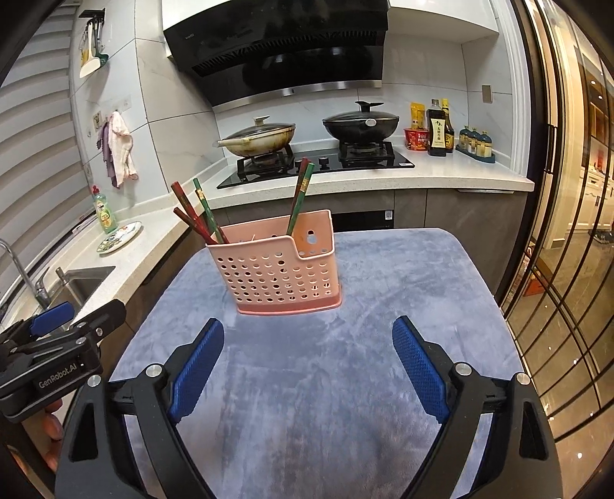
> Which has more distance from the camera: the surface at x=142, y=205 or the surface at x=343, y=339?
The surface at x=142, y=205
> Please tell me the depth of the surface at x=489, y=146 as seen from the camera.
76.8 centimetres
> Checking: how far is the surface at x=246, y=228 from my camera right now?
37.2 centimetres
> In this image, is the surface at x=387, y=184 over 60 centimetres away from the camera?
Yes
